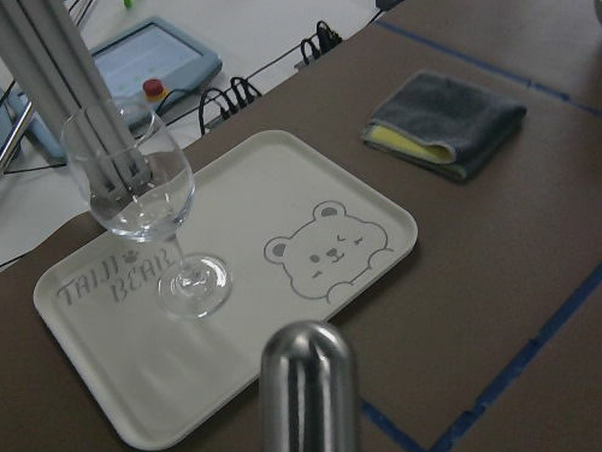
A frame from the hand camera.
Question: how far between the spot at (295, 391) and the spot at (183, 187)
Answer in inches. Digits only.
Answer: 11

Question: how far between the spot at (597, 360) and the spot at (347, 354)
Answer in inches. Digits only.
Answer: 14

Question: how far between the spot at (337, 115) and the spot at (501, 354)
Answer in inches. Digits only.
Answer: 12

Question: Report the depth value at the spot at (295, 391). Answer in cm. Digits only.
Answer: 11

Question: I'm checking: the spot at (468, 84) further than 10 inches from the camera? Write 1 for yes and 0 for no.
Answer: 1

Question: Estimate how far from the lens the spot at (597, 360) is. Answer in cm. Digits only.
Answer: 42

